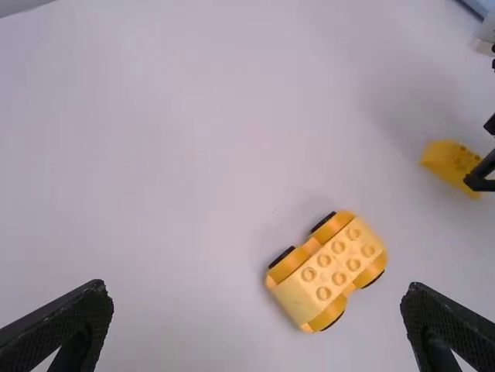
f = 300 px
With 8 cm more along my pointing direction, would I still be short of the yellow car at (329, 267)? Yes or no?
Yes.
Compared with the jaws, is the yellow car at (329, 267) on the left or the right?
Right.
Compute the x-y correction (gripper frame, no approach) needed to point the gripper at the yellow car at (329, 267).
Right by 5.3 cm; down by 7.2 cm.
